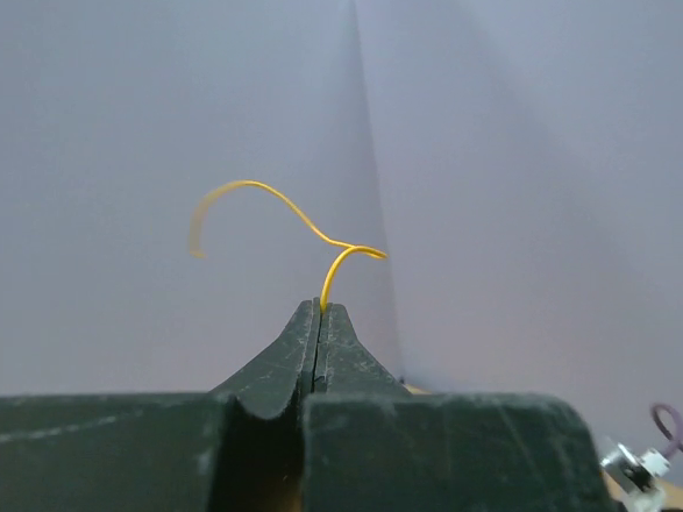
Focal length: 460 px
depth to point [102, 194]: 62.6 centimeters
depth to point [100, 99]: 60.5 centimeters
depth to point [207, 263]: 75.8 centimeters
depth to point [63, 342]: 62.0 centimeters
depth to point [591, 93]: 68.8 centimeters
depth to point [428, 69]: 86.2 centimeters
